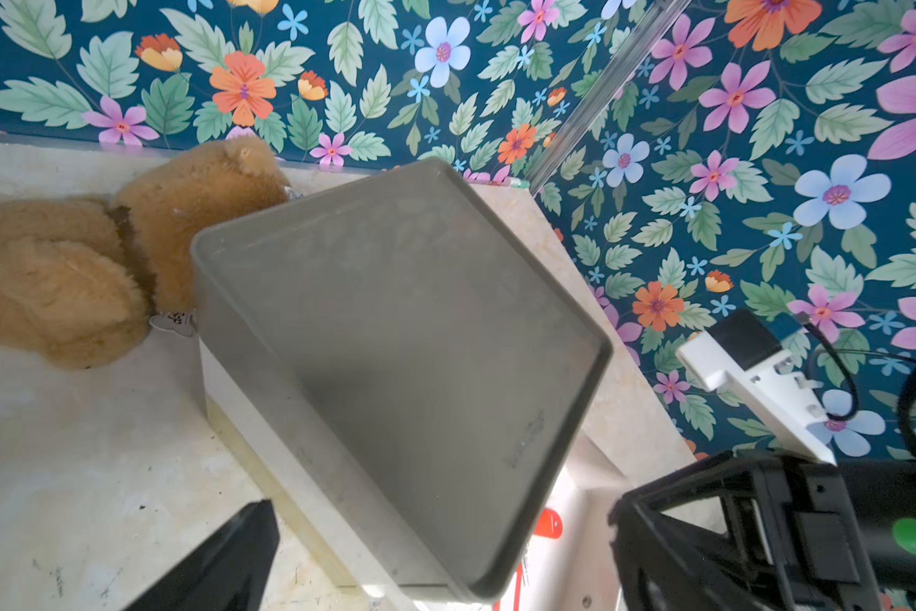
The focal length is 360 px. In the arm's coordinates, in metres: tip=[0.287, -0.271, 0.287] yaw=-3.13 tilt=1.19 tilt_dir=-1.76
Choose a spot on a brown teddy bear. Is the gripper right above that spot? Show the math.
Brown teddy bear: at (65, 270)
Going straight down, the gripper lands at: (292, 587)
Gap right in the picture ≈ -0.187 m
Gap up in the picture ≈ 0.136 m
Picture right, in the arm's axes = (cos(yaw), sin(yaw)) = (cos(-3.13), sin(-3.13)) = (-1.000, -0.012)
Picture up, in the arm's axes = (-sin(yaw), cos(yaw)) = (0.012, -1.000)
Move = gap right · picture right + gap up · picture up = -0.187 · (-1.000, -0.012) + 0.136 · (0.012, -1.000) = (0.189, -0.134) m
New position = tip + move = (0.287, -0.271) + (0.189, -0.134) = (0.476, -0.405) m
Distance to move = √(0.189² + (-0.134)²) = 0.232 m
Lined up (within 0.02 m)? 0.232 ≥ 0.02, so no
